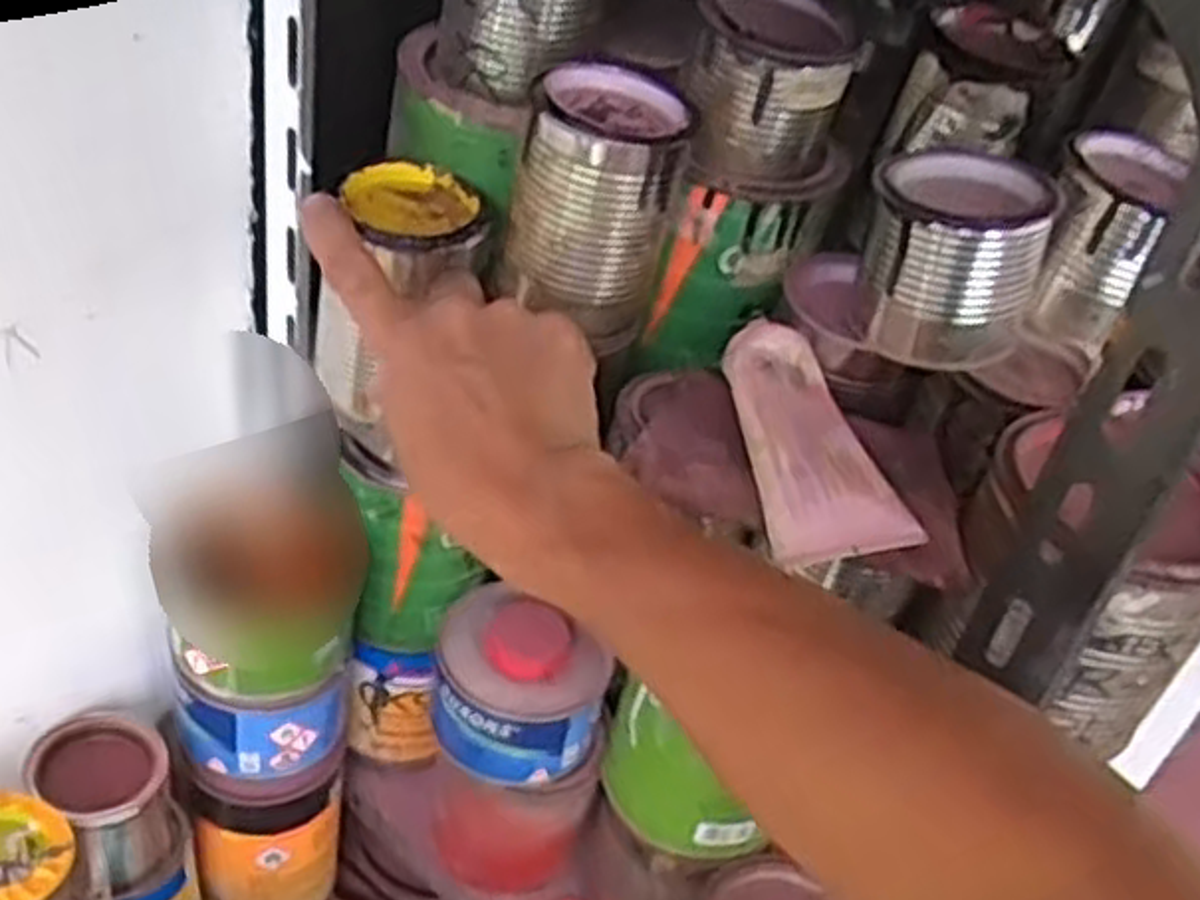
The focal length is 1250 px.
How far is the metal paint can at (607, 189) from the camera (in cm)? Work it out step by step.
Edge pixels: (655, 79), (592, 345)
True size: about 12.2 cm
Size in the image = sqrt((655 - 592)^2 + (345 - 79)^2) = 273 px
Distance = focal length * true size / size in the image = 1250 * 12.2 / 273 = 55.9 cm
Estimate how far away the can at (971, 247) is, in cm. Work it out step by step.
Edge pixels: (960, 148), (960, 371)
True size: about 9.6 cm
Size in the image = 371 - 148 = 223 px
Distance = focal length * true size / size in the image = 1250 * 9.6 / 223 = 53.8 cm
